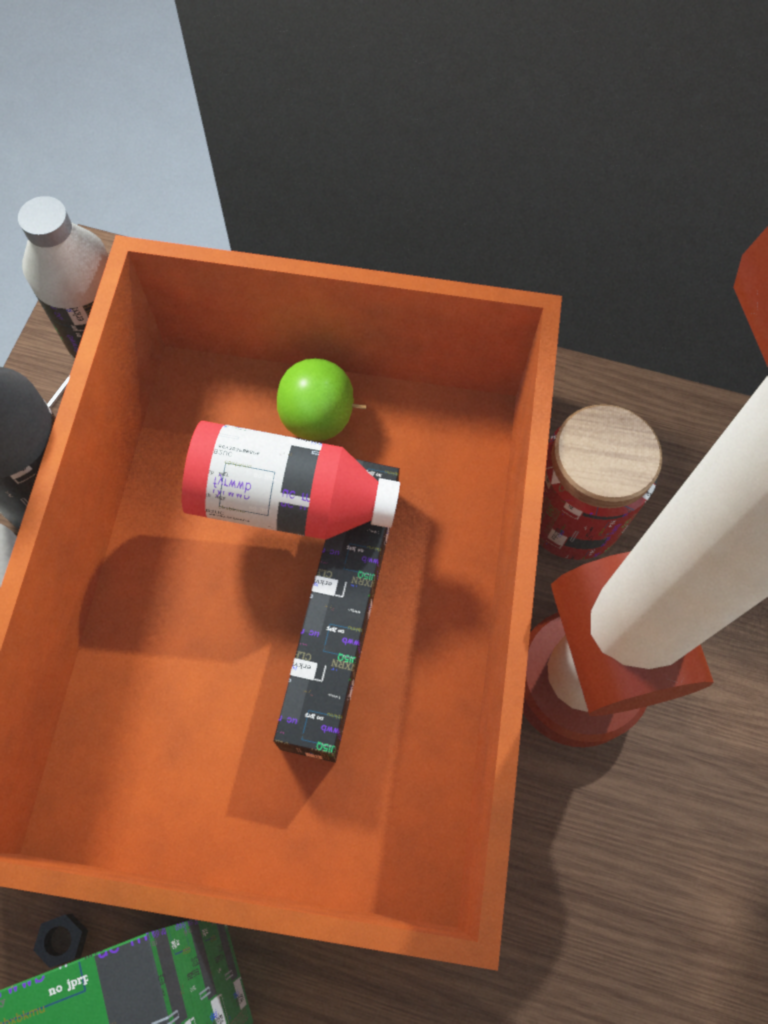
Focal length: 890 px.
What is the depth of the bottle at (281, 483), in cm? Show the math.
Physical size ≈ 13.2 cm
Edge pixels: (185, 465), (395, 505)
Size in pixels = √((395 - 185)² + (505 - 465)²) = 214 px
Distance = focal length × physical size / size in pixels = 890 × 13.2 / 214 = 54.9 cm
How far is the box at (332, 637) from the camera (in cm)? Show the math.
Physical size ≈ 3.9 cm
Edge pixels: (302, 630), (362, 644)
Size in pixels = √((362 - 302)² + (644 - 630)²) = 62 px
Distance = focal length × physical size / size in pixels = 890 × 3.9 / 62 = 56.0 cm
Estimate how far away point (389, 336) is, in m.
0.640
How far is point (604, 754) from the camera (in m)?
0.593
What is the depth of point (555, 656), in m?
0.556
